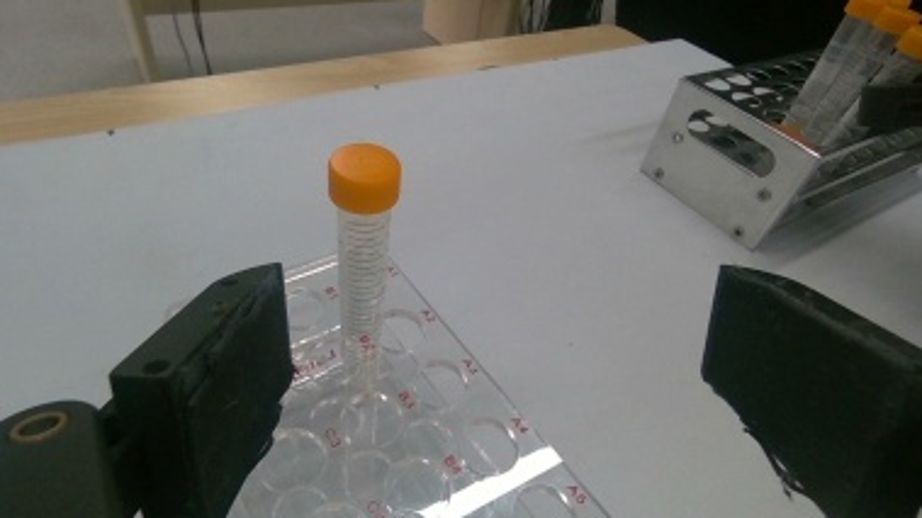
required jaw opening for the orange cap at (361, 164): 0.020m.
camera range to the orange cap at (361, 164): 0.150m.
